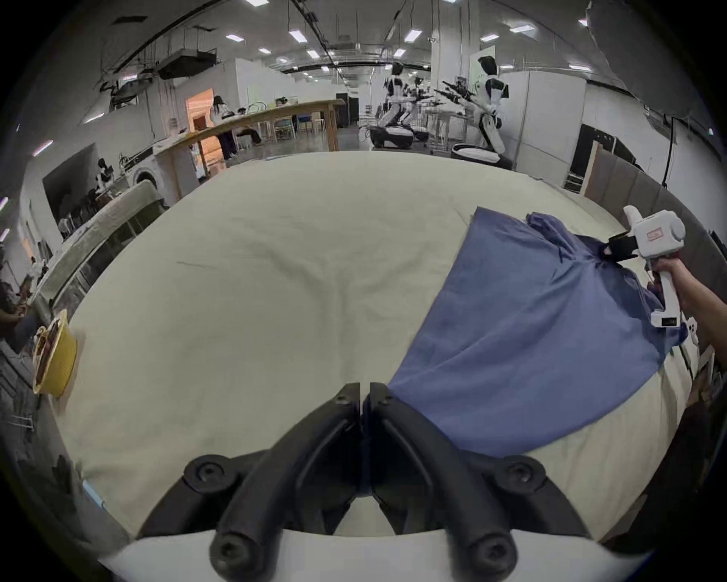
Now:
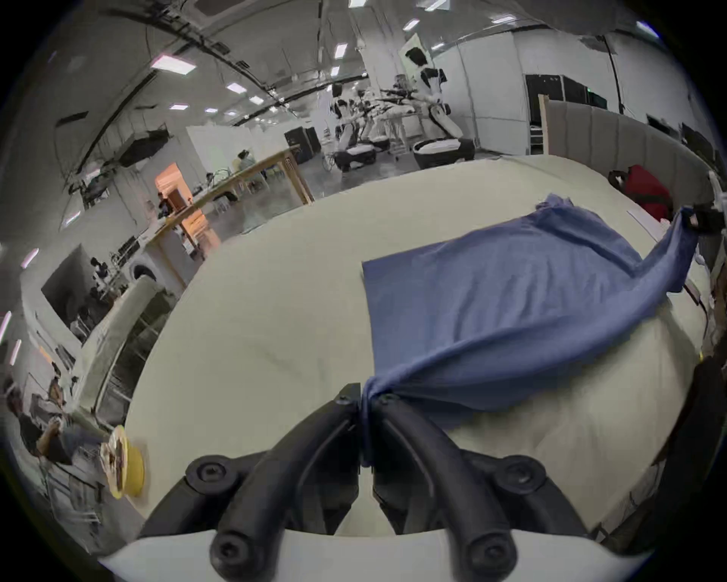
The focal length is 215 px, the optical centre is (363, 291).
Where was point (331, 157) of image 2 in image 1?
[368, 129]
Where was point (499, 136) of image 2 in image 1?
[537, 168]
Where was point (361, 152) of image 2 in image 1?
[399, 134]
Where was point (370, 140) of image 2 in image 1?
[410, 127]
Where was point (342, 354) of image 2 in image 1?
[372, 270]
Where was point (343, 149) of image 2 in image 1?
[383, 125]
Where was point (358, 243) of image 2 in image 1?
[398, 187]
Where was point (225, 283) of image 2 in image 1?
[235, 192]
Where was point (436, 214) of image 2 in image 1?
[479, 192]
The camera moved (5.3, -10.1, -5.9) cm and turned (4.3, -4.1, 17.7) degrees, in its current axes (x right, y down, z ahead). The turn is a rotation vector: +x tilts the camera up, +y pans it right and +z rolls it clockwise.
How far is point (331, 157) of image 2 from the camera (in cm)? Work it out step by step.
In image 1: (368, 129)
Lens distortion: too large to triangulate
Depth by eye ≈ 320.6 cm
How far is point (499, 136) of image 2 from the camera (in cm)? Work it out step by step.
In image 1: (537, 168)
Lens distortion: too large to triangulate
Depth by eye ≈ 201.2 cm
